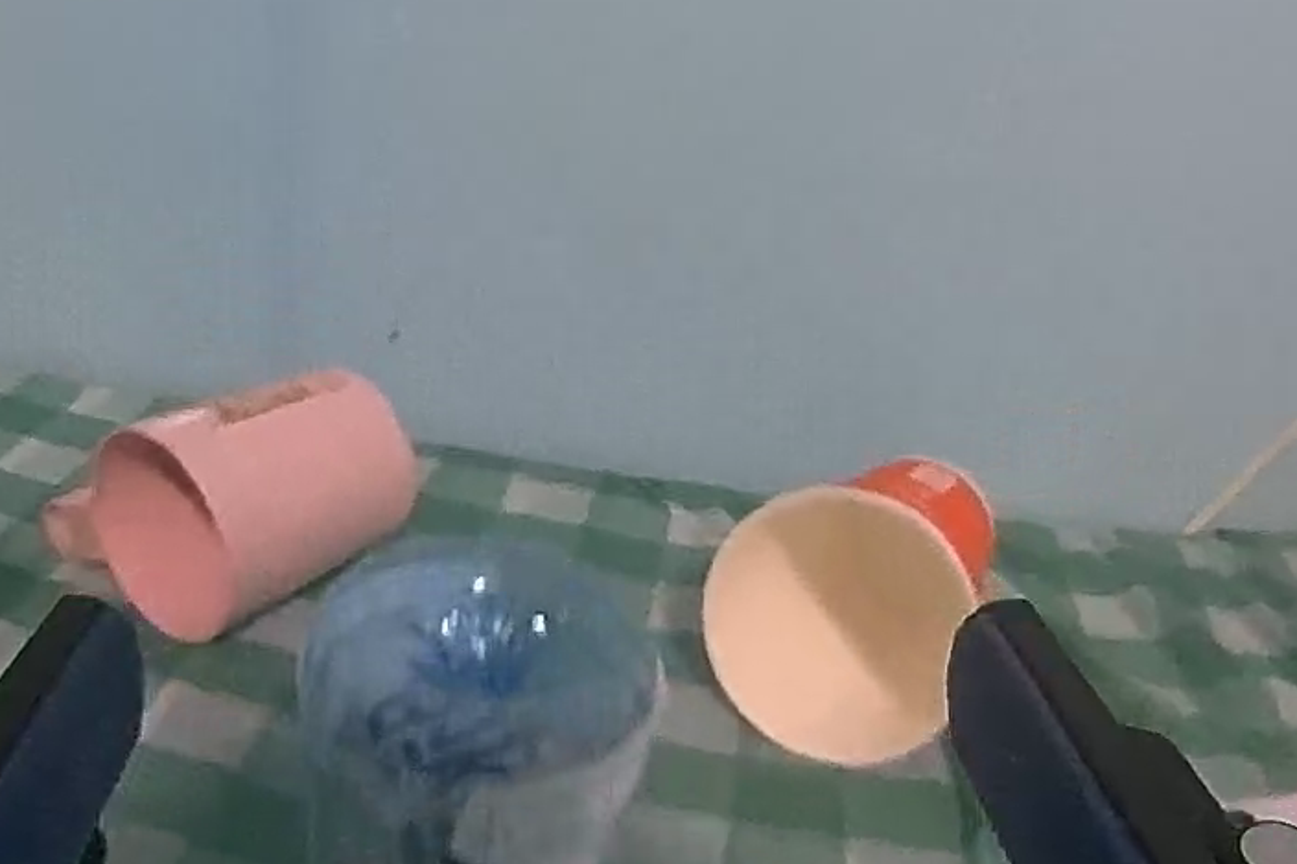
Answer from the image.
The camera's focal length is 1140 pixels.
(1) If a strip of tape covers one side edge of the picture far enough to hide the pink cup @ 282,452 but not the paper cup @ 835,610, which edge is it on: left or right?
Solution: left
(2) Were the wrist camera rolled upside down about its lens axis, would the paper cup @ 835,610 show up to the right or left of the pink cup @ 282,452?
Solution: left
